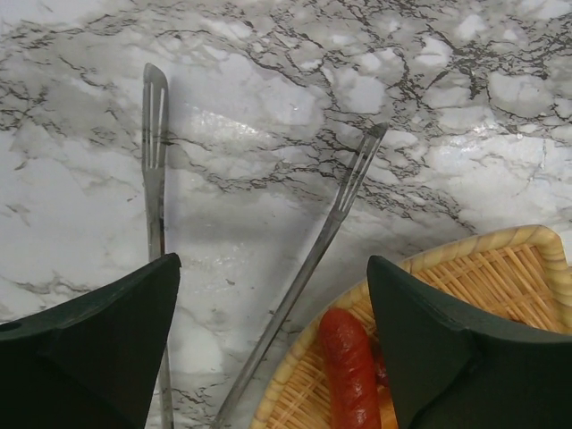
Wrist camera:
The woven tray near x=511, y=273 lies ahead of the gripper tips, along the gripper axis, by 0.8 inches.
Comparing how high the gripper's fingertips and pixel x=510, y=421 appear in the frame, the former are higher.
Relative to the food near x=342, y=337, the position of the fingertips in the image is higher.
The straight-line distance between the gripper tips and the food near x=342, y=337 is 2.6 inches.
